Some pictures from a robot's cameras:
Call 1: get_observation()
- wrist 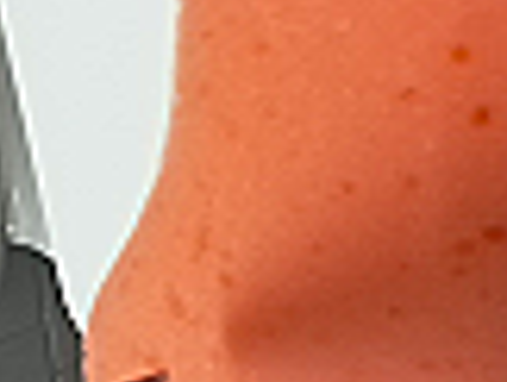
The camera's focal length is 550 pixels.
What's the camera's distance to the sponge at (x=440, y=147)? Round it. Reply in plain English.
Measured from the camera, the sponge at (x=440, y=147) is 8 cm away.
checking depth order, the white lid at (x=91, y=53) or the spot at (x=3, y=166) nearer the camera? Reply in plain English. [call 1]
Out of the white lid at (x=91, y=53) and the spot at (x=3, y=166), closest to the camera is the white lid at (x=91, y=53).
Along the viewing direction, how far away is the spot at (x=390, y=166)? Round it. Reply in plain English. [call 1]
From the lens, the spot at (x=390, y=166) is about 9 cm away.
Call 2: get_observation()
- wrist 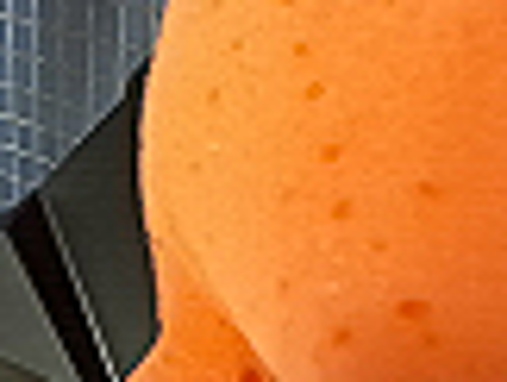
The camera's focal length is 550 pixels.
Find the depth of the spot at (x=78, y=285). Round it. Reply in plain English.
The distance between the lens and the spot at (x=78, y=285) is 51 cm.
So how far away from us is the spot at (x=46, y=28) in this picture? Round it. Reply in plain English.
The distance between the lens and the spot at (x=46, y=28) is 73 cm.
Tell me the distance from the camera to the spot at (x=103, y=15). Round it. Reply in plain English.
The spot at (x=103, y=15) sits 68 cm from the camera.
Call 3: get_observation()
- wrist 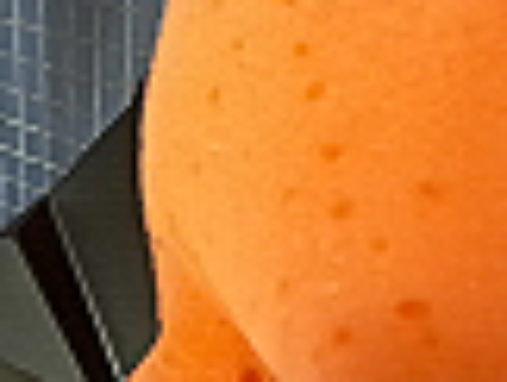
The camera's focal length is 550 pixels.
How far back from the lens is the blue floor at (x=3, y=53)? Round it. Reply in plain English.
The image puts the blue floor at (x=3, y=53) at a depth of 80 cm.
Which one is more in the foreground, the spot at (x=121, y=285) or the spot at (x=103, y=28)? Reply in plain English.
Between the spot at (x=121, y=285) and the spot at (x=103, y=28), the one more in the foreground is the spot at (x=121, y=285).
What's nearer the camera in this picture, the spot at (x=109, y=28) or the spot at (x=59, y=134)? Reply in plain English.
The nearer to the camera, of the spot at (x=109, y=28) and the spot at (x=59, y=134), is the spot at (x=109, y=28).
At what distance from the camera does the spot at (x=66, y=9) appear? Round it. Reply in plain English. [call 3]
The spot at (x=66, y=9) lies at roughly 71 cm from the camera.
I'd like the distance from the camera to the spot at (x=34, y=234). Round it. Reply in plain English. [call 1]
The distance from the camera to the spot at (x=34, y=234) is 44 cm.
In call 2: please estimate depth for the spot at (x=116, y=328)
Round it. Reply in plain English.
The spot at (x=116, y=328) lies at roughly 50 cm from the camera.
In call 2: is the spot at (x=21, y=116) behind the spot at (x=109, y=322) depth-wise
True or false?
True
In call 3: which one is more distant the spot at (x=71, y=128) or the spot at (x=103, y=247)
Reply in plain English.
Between the spot at (x=71, y=128) and the spot at (x=103, y=247), the object deeper in the scene is the spot at (x=71, y=128).
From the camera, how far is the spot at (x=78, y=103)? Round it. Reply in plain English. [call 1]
The estimated depth of the spot at (x=78, y=103) from the camera is 31 cm.
